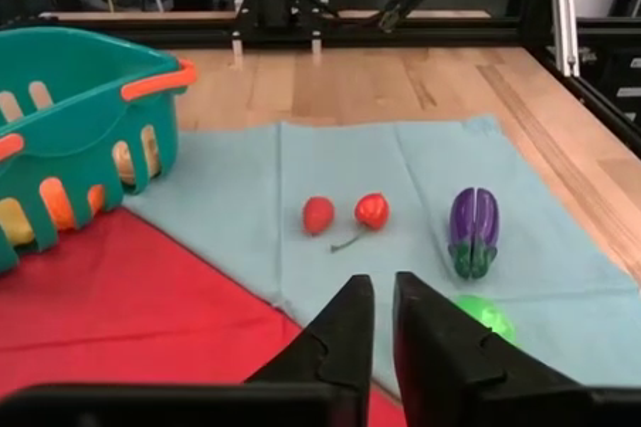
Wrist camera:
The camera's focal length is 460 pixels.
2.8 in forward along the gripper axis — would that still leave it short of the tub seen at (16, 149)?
yes
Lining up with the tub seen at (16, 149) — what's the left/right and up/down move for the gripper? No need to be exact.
left by 7 in / up by 0 in
